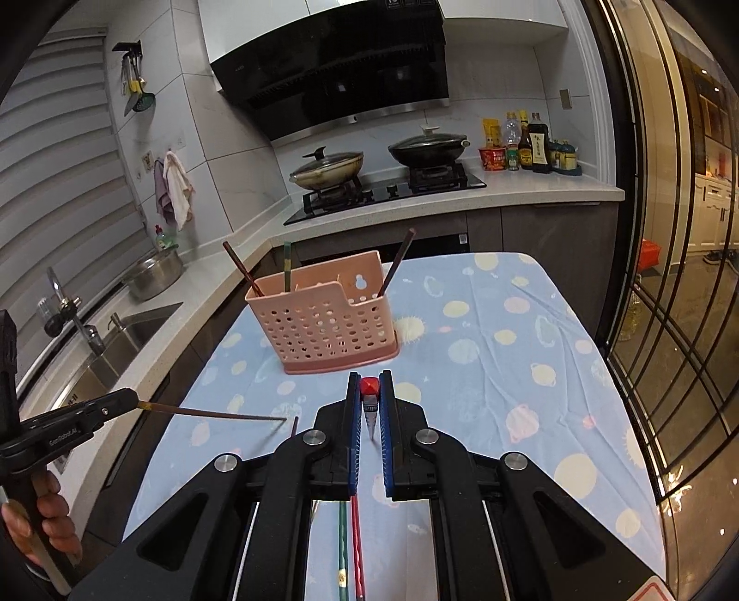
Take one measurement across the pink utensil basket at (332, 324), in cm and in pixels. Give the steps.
Actual span ≈ 15.8 cm
Edges: (310, 266), (334, 370)
Apparent span = √((334 - 310)² + (370 - 266)²) = 107 px
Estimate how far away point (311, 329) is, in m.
0.381
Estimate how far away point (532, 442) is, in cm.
25.2
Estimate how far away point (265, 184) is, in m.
1.208
